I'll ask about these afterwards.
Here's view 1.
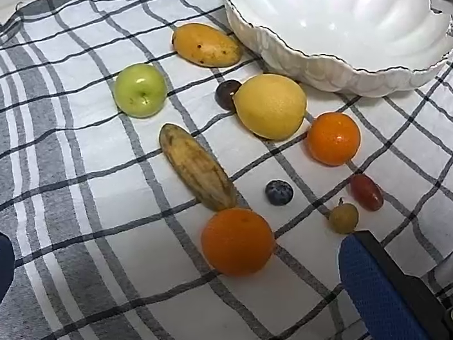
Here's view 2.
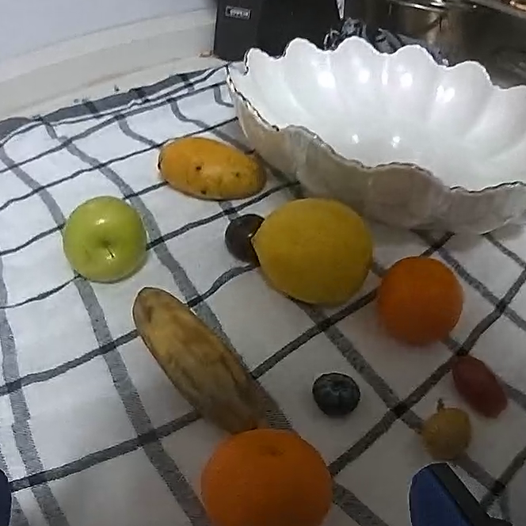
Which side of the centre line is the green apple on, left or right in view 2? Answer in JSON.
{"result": "left"}

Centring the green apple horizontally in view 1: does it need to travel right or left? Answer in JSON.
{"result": "right"}

